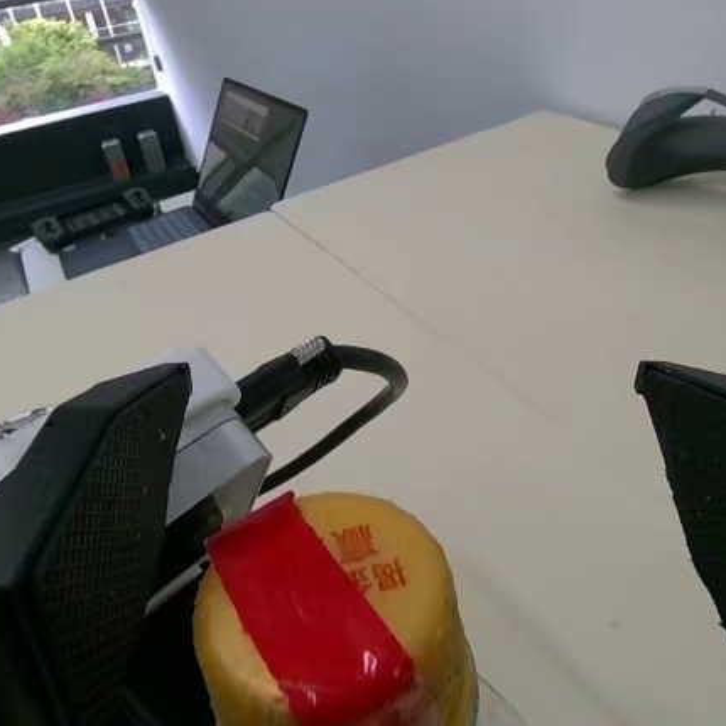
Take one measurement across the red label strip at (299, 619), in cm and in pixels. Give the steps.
Actual size ≈ 1.7 cm
Edge pixels: (255, 645), (356, 588)
Apparent size = √((356 − 255)² + (645 − 588)²) = 116 px
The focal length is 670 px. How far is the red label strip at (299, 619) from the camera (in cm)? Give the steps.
Distance from the camera = focal length × actual size / apparent size = 670 × 1.7 / 116 = 9.8 cm
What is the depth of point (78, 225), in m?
1.09
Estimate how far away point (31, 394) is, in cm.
48.6
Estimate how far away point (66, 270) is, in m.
1.01
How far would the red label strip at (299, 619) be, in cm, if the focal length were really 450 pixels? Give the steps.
Distance from the camera = focal length × actual size / apparent size = 450 × 1.7 / 116 = 6.6 cm
